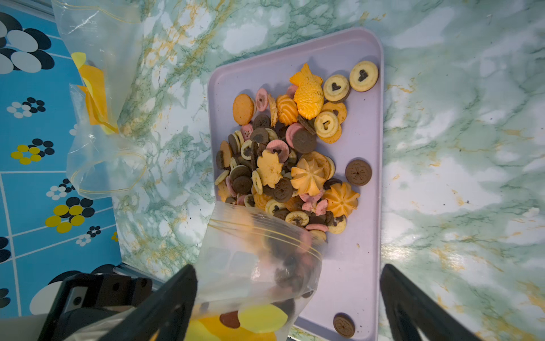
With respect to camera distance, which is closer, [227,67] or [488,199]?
[488,199]

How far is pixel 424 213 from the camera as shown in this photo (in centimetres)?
21.1

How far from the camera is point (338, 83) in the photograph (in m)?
0.226

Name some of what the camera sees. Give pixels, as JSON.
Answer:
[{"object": "bag", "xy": [265, 259]}]

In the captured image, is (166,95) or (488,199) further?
(166,95)

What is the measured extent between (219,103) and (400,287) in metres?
0.326

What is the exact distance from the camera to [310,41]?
9.30 inches

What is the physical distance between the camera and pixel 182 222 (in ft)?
1.337

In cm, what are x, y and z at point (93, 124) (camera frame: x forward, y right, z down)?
(39.3, -39.4, -8.2)

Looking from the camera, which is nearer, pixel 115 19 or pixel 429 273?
pixel 429 273

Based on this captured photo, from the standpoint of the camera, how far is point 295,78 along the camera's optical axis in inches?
9.31

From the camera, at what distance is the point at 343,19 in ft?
0.746

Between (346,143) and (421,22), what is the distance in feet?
0.445

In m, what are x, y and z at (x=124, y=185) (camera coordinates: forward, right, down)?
(0.507, -0.426, 0.045)

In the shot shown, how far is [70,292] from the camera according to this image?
162 millimetres

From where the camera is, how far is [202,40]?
12.98 inches

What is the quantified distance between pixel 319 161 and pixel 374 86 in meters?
0.100

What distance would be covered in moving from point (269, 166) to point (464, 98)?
212 millimetres
